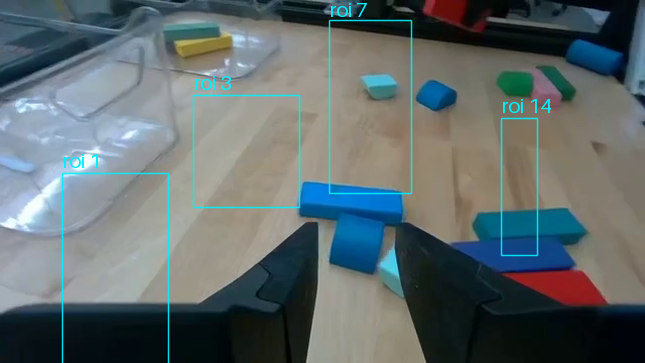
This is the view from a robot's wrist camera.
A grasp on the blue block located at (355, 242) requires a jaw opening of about 3.2 cm.
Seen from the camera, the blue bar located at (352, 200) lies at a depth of 23.7 cm.
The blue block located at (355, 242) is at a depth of 20.6 cm.
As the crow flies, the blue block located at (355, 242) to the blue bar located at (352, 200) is 4.0 cm.
